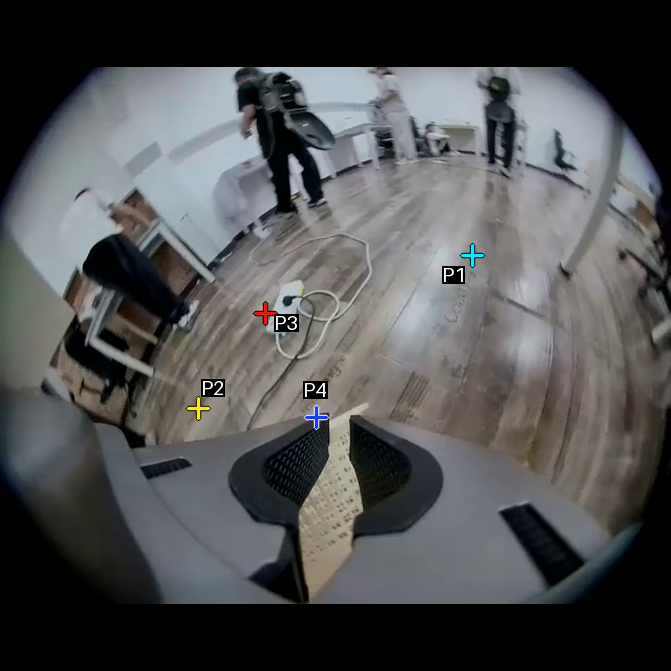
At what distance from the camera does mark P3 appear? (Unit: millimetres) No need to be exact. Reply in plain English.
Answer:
Close to 604 millimeters.
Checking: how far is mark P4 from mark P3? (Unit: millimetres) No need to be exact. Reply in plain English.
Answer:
593 millimeters
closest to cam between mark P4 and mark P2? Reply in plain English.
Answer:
Should be mark P4.
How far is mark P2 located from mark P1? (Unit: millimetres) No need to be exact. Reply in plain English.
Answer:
About 1183 millimeters.
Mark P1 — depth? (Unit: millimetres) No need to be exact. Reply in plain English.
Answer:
About 394 millimeters from the camera.
